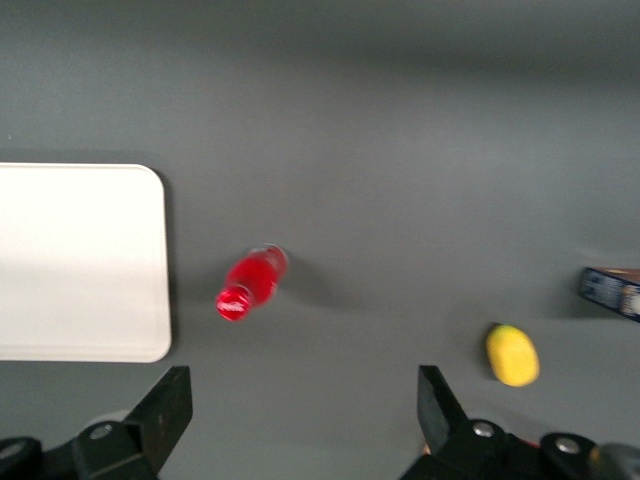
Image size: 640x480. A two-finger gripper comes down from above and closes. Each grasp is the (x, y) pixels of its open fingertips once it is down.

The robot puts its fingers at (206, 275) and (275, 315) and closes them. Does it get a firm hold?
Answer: Yes

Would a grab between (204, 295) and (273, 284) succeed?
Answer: Yes

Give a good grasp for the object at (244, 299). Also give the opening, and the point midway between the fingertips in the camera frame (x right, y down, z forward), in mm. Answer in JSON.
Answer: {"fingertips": [[211, 279], [273, 302]], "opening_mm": 63, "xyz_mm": [-78, 48, 366]}

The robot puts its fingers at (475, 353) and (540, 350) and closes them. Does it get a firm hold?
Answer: Yes

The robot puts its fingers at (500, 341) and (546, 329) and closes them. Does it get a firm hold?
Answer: No

